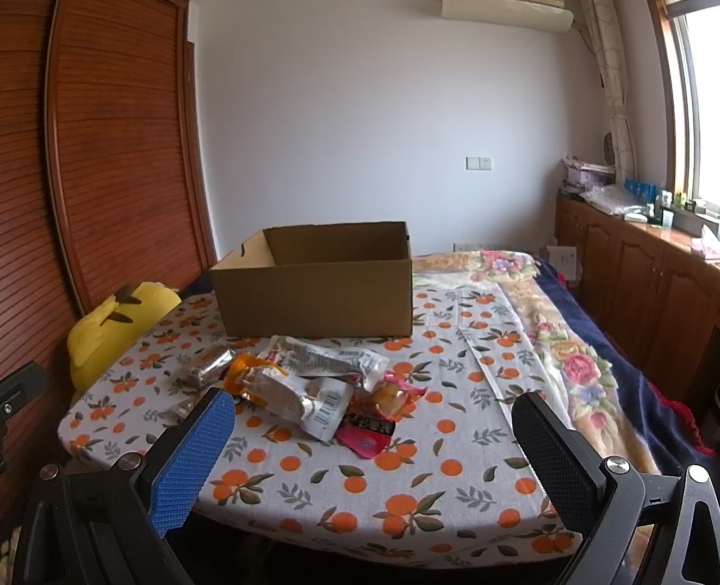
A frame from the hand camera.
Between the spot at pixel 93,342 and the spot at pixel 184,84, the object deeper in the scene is the spot at pixel 184,84.
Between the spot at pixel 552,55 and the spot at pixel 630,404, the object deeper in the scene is the spot at pixel 552,55.
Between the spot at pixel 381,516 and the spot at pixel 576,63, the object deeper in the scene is the spot at pixel 576,63.
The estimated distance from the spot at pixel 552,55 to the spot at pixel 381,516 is 102.6 in.
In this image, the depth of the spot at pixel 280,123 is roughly 79.3 in.
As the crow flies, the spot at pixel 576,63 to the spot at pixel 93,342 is 114.2 in.
